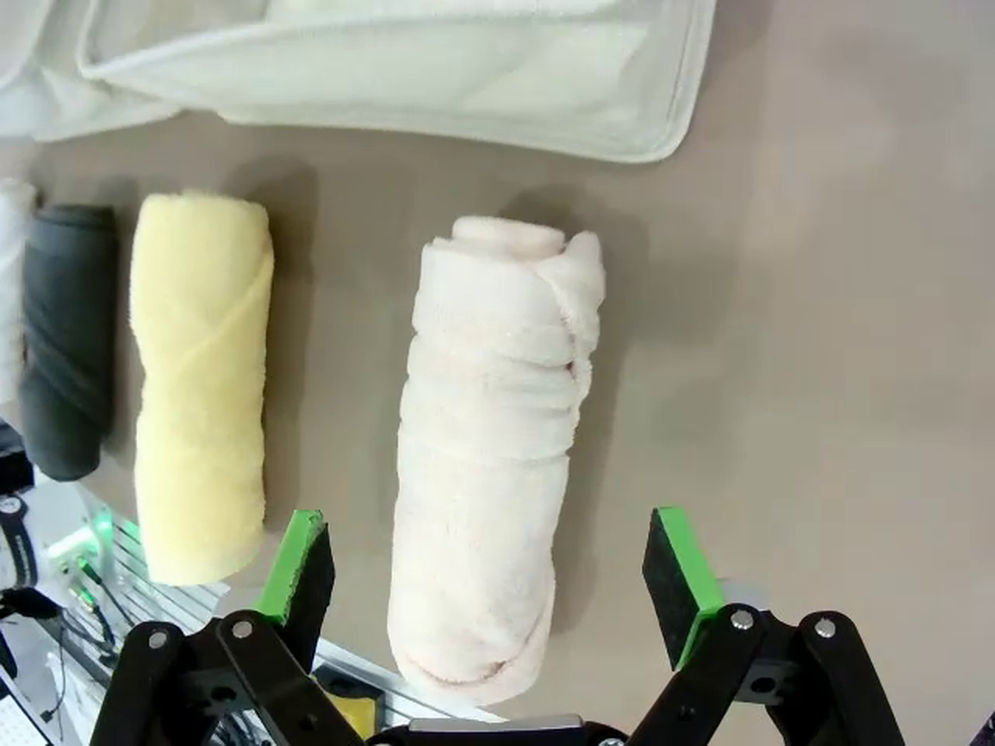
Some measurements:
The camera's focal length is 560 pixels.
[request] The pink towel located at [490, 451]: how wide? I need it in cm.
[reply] 6.8 cm
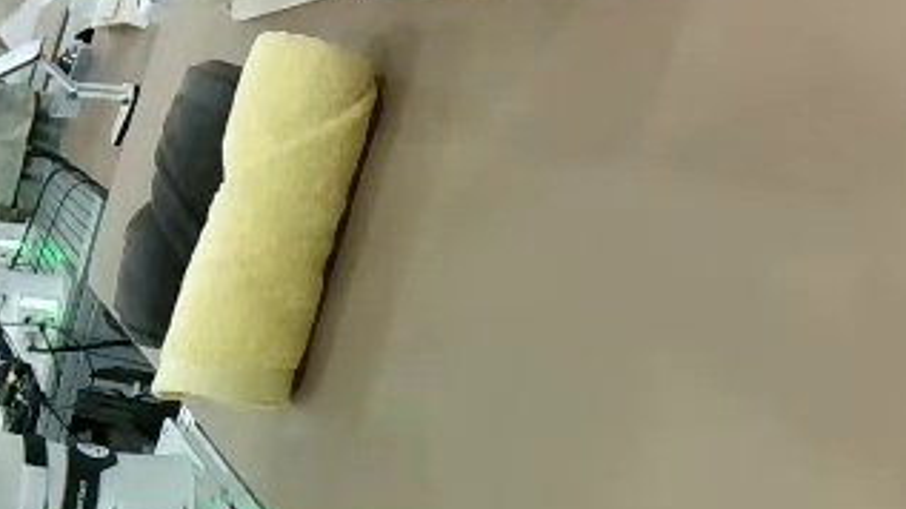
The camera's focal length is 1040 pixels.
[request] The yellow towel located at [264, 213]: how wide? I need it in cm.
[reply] 7.1 cm
